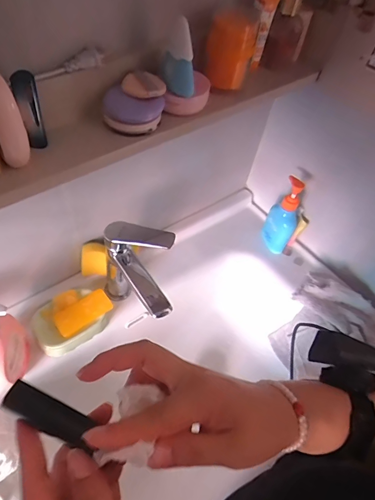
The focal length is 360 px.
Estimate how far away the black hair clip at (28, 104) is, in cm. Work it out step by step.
Edges: (20, 69), (35, 148)
Physical span ≈ 8.6 cm
Apparent span = √((35 - 20)² + (148 - 69)²) = 80 px
Depth = focal length · physical span / apparent span = 360 · 8.6 / 80 = 38.7 cm
